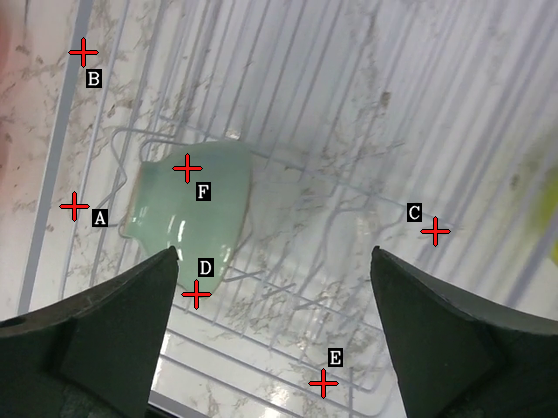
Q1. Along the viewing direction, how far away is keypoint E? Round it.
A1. 35 centimetres from the camera.

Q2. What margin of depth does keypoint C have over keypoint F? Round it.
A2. Close to 9 centimetres.

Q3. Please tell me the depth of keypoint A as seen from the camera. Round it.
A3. About 36 centimetres.

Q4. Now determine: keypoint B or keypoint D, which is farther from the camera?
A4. The farther one is keypoint B.

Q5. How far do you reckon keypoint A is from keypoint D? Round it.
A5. 22 centimetres or so.

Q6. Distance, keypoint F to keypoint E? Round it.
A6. About 26 centimetres.

